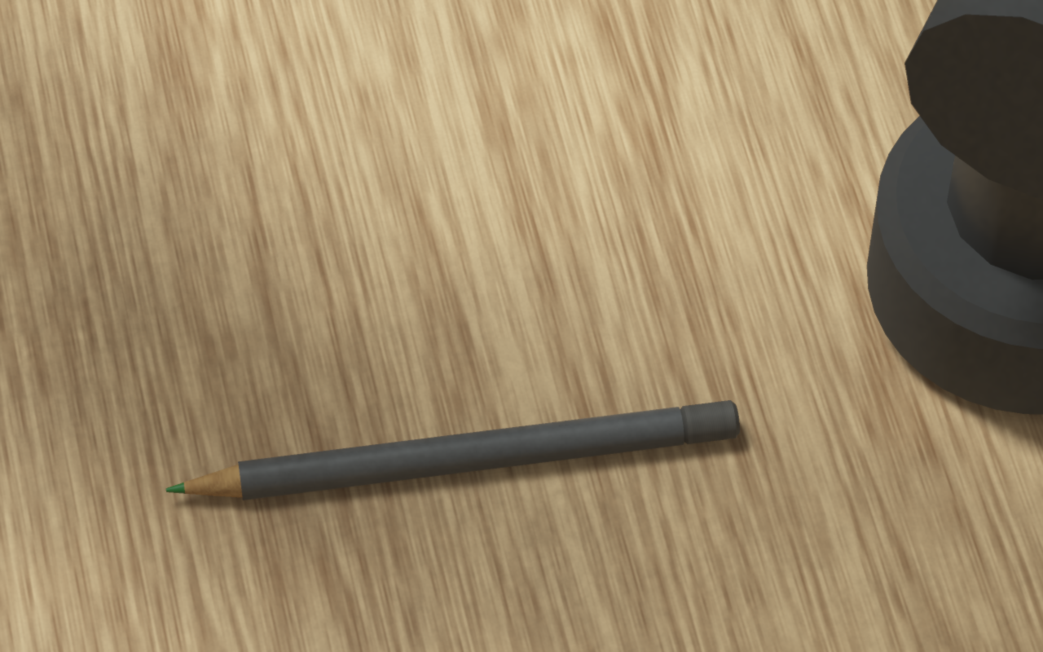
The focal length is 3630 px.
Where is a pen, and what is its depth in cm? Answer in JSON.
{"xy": [469, 451], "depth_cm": 80.6}
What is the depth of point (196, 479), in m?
0.804
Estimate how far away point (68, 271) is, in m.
0.842
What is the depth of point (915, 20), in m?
0.884
